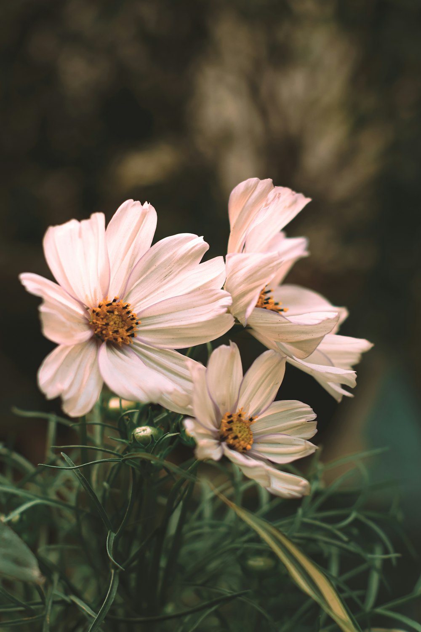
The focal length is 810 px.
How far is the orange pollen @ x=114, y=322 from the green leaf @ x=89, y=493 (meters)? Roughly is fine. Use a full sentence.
The orange pollen @ x=114, y=322 and the green leaf @ x=89, y=493 sit about 0.06 meters from each other.
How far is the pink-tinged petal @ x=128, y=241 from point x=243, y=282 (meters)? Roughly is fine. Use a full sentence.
The pink-tinged petal @ x=128, y=241 and point x=243, y=282 sit about 0.04 meters from each other.
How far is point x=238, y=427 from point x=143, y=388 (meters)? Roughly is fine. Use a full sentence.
Point x=238, y=427 and point x=143, y=388 sit about 0.04 meters from each other.
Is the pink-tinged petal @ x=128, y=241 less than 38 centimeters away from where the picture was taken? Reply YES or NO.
YES.
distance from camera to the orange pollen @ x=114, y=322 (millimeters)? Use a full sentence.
From the lens, the orange pollen @ x=114, y=322 is about 269 millimeters away.
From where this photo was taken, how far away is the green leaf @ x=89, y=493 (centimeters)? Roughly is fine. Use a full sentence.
In this image, the depth of the green leaf @ x=89, y=493 is roughly 27 centimeters.
